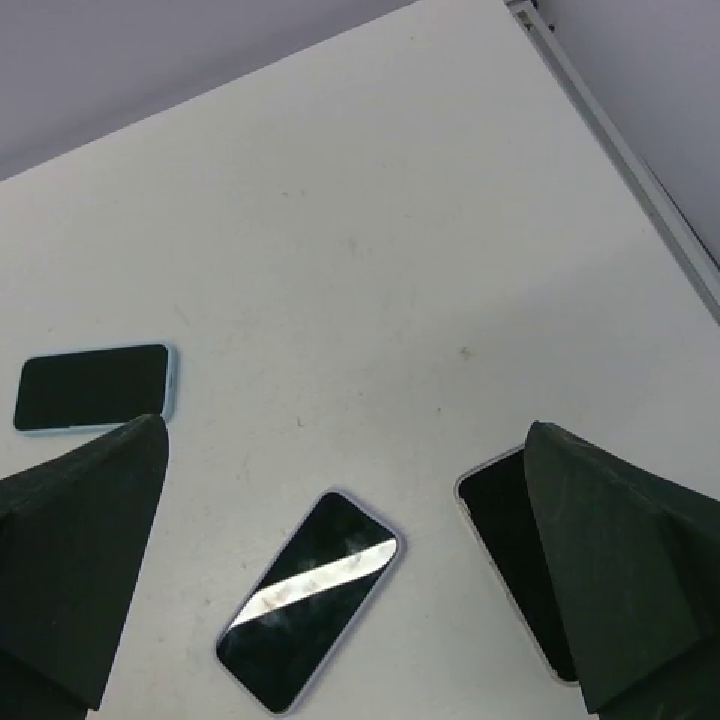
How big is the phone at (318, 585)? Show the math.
True span ~ 14.7 cm
Edges: (245, 687), (370, 513)
Apparent span = sqrt((370 - 245)**2 + (687 - 513)**2) = 214 px
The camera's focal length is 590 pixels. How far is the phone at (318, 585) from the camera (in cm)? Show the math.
Depth = focal length * true span / apparent span = 590 * 14.7 / 214 = 40.5 cm
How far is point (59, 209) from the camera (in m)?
0.606
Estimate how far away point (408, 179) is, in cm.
53.8
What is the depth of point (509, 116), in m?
0.541
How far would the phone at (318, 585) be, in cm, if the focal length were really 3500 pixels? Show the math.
Depth = focal length * true span / apparent span = 3500 * 14.7 / 214 = 240.4 cm
